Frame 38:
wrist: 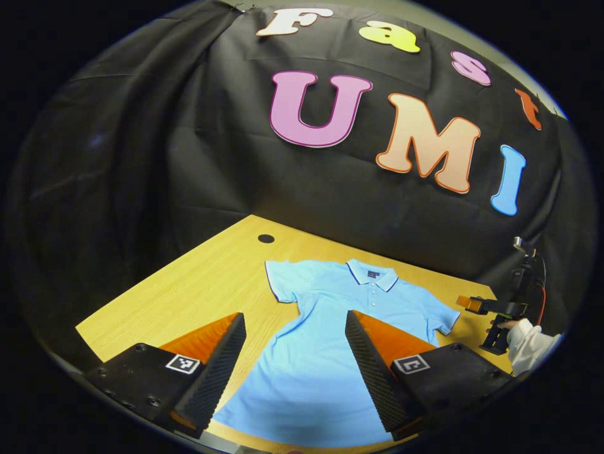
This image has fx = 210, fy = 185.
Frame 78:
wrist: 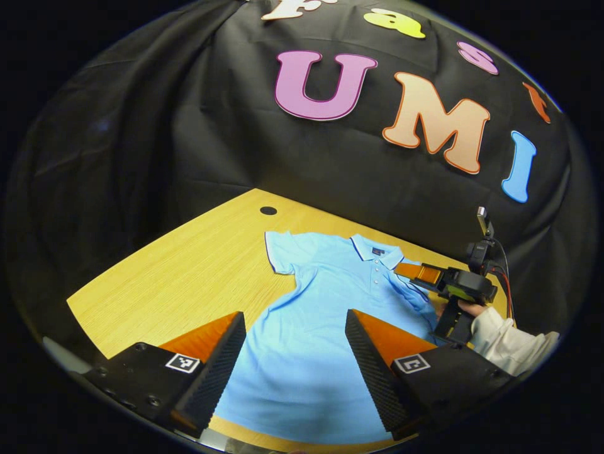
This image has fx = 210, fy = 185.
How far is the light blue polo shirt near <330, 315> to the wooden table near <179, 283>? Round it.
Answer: ~0.27 metres.
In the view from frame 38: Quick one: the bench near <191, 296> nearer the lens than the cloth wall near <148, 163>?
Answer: Yes.
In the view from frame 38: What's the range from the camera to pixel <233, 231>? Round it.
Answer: ~0.61 metres.
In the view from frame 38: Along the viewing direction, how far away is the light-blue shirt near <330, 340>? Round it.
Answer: ~0.30 metres.
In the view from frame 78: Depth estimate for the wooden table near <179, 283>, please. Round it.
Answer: ~0.30 metres.
